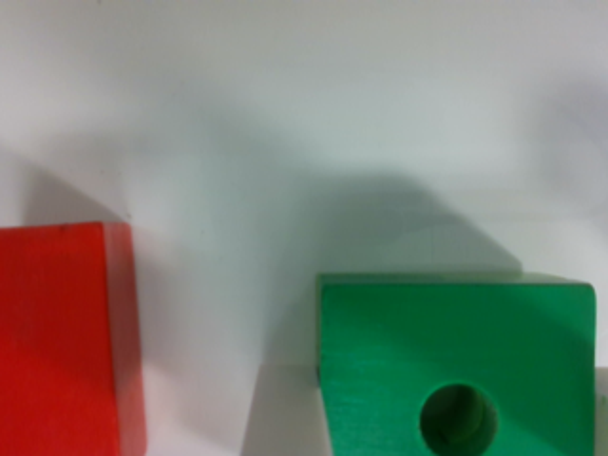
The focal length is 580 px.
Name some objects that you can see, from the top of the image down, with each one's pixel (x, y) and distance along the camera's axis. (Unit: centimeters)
1. red block: [71, 354]; 12.8 cm
2. green block with hole: [451, 365]; 12.6 cm

